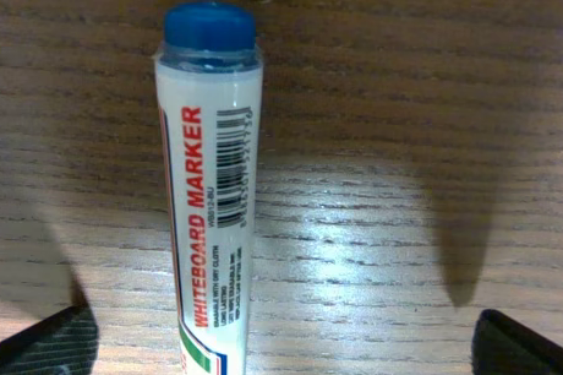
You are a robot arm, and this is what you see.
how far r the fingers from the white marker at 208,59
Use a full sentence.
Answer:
The white marker at 208,59 sits 67mm from the gripper's fingertips.
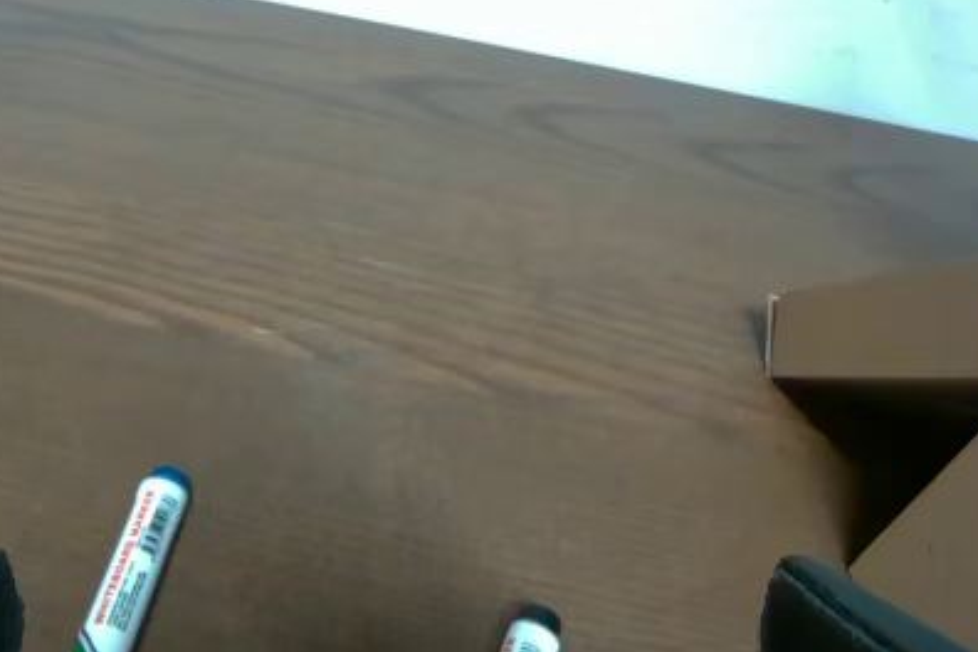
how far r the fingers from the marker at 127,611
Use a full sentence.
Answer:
The marker at 127,611 sits 154mm from the gripper's fingertips.
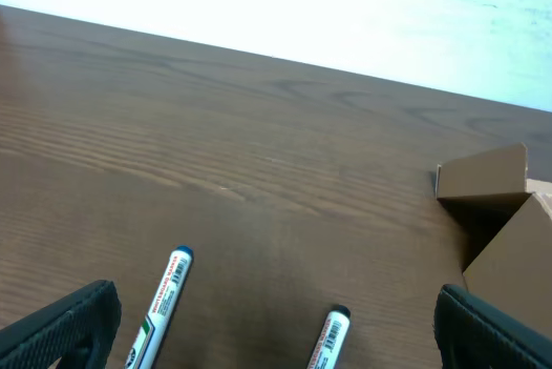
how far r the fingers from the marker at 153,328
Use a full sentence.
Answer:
The marker at 153,328 sits 150mm from the gripper's fingertips.
